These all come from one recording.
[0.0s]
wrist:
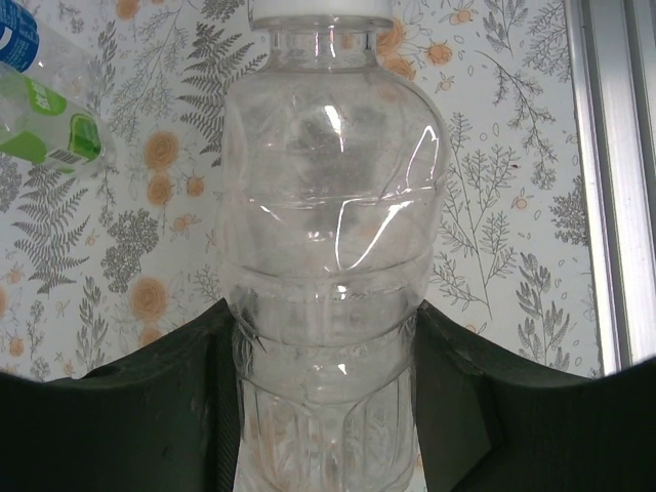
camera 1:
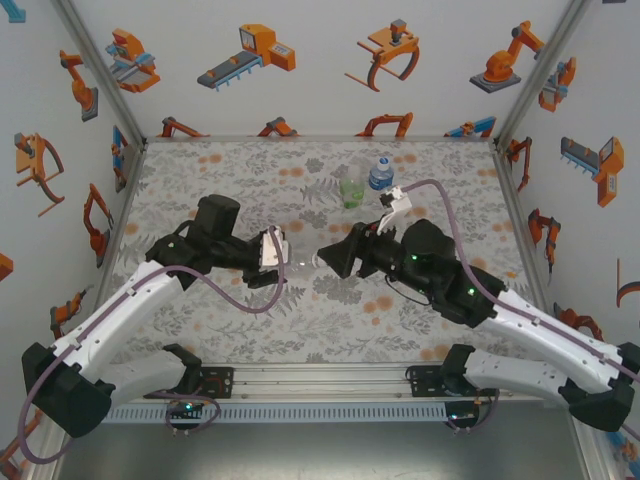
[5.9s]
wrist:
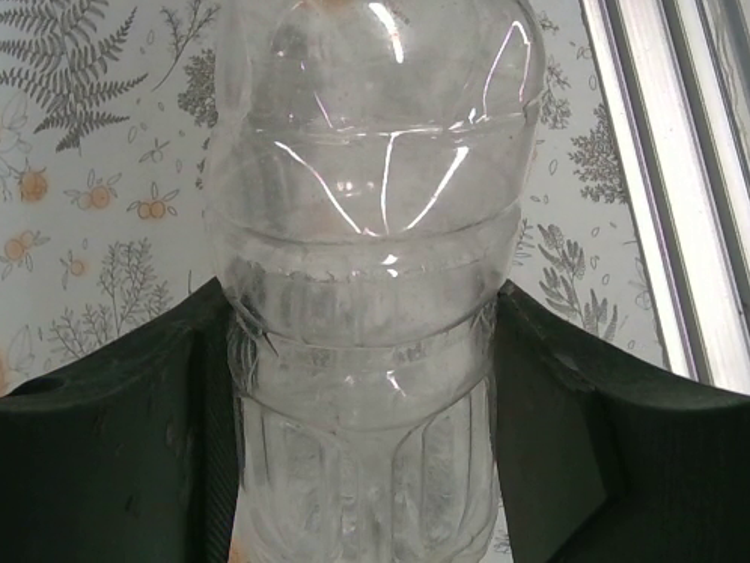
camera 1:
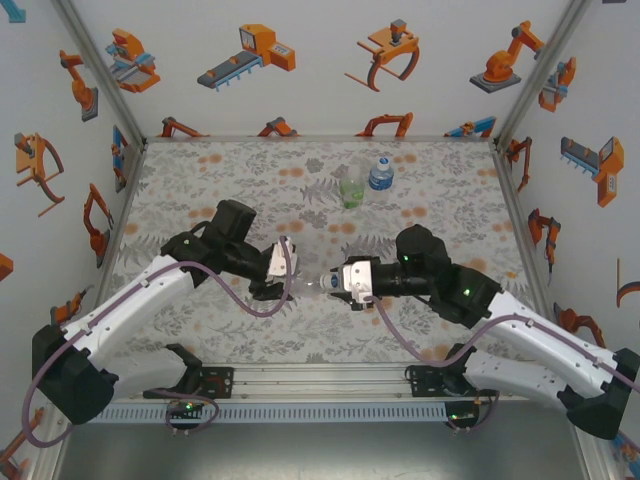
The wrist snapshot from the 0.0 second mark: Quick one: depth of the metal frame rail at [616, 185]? 300 mm
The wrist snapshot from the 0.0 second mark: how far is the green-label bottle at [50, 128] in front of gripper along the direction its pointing 211 mm
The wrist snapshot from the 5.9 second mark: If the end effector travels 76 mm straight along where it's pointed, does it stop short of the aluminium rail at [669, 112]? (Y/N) Y
